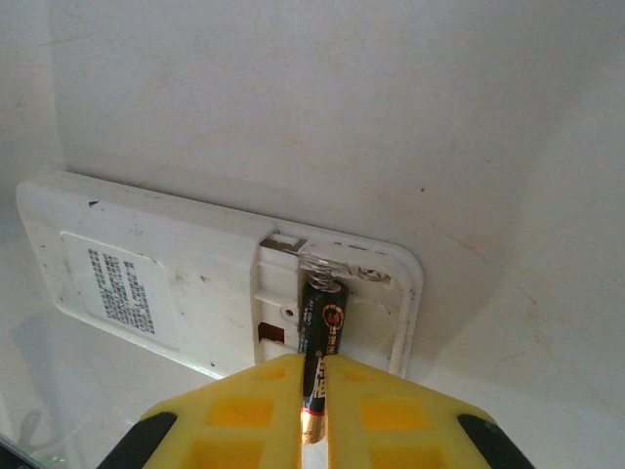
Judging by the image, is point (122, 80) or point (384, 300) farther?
point (122, 80)

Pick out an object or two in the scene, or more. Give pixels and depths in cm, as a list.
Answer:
- battery (322,333): 8.5 cm
- spring (321,277): 8.2 cm
- table (294,98): 8.2 cm

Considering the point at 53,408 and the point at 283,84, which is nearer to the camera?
the point at 283,84

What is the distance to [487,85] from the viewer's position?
0.214 feet

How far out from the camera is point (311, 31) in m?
0.075

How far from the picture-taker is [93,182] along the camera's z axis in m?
0.117

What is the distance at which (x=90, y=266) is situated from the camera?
112mm

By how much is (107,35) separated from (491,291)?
112 mm

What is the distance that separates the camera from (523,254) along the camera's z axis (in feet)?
0.241

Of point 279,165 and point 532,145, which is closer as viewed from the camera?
point 532,145

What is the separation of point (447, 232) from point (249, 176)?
49mm

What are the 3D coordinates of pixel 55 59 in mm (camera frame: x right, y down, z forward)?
(-75, -51, 111)

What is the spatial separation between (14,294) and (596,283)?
24.2 centimetres

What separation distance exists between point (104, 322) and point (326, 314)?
82 mm

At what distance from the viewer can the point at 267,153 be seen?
91 mm

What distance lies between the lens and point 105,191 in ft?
0.362

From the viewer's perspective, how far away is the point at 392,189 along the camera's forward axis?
0.080m

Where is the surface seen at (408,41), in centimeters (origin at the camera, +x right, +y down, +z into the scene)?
(1.7, -3.4, 6.8)
